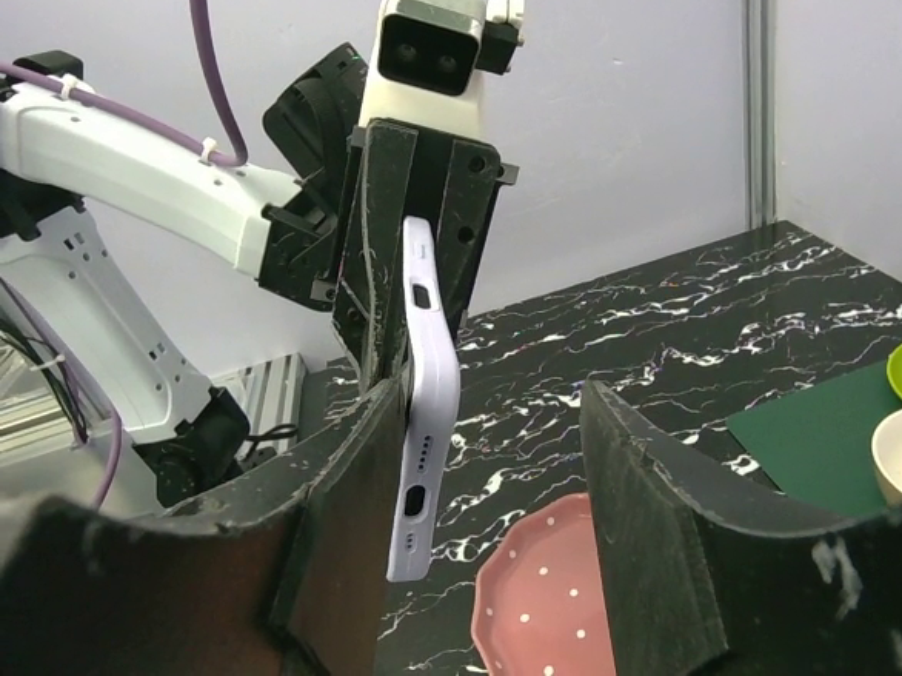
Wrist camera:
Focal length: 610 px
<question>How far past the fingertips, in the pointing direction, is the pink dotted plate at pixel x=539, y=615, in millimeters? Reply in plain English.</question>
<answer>The along-axis distance from the fingertips to the pink dotted plate at pixel x=539, y=615 works out to 35 millimeters.</answer>
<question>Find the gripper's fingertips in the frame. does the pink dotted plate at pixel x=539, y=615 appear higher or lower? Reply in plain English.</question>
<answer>In the frame, the pink dotted plate at pixel x=539, y=615 appears lower than the gripper's fingertips.</answer>
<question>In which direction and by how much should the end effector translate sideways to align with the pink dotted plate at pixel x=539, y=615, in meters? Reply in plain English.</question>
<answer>Taken left-right from the claw, the pink dotted plate at pixel x=539, y=615 is located 0.032 meters to the right.</answer>
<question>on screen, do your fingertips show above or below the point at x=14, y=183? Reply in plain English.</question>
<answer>In the frame, the fingertips are below the point at x=14, y=183.</answer>
